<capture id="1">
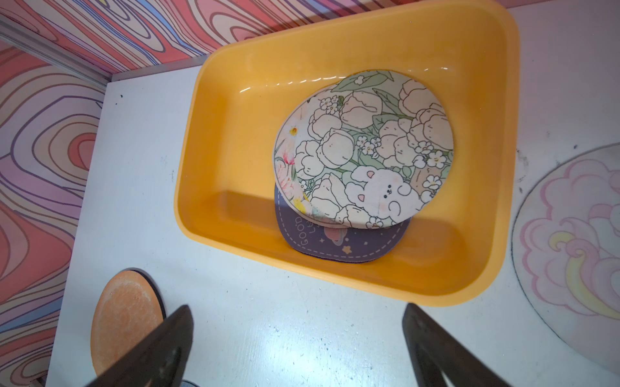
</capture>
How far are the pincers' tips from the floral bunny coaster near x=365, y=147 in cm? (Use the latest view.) 20.0 centimeters
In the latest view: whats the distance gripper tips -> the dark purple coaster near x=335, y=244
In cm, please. 16.4 centimeters
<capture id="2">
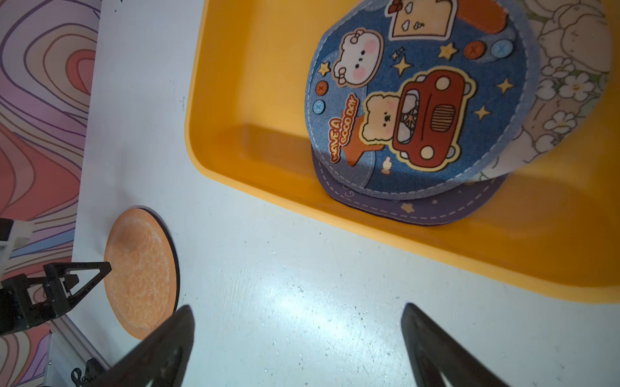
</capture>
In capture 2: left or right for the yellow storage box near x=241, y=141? Left
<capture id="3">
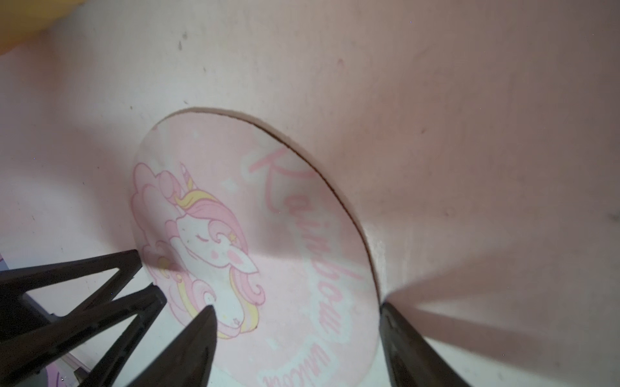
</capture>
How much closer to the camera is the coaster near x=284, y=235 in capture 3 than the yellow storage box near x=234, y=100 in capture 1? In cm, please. 25.4 centimeters
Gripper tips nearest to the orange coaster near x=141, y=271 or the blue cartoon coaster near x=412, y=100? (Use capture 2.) The blue cartoon coaster
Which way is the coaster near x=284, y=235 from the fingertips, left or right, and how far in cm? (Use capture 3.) Left: 1.0 centimeters
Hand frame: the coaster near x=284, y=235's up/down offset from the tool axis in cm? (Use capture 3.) Up: 2.3 centimeters
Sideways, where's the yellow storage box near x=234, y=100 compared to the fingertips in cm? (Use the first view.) Left: 11.5 centimeters
